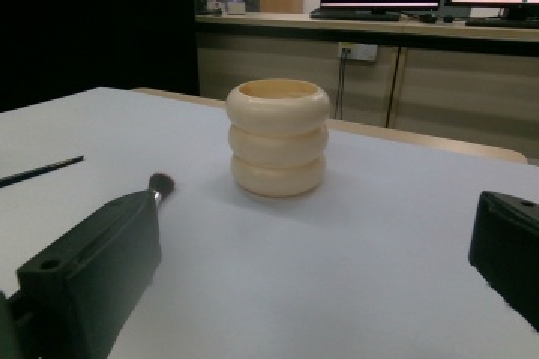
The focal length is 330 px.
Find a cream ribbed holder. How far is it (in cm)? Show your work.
Position in the image: (278, 137)
Edges: (228, 137), (328, 137)
Size in pixels = 328 − 228 = 100 px
Actual size ≈ 9.7 cm
Distance from the camera = focal length × actual size ÷ size in pixels = 330 × 9.7 ÷ 100 = 32.0 cm
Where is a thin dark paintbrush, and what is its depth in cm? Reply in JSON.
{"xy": [24, 176], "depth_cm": 36.0}
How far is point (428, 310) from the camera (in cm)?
21.2
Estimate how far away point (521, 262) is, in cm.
7.1
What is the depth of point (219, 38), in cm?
169.9
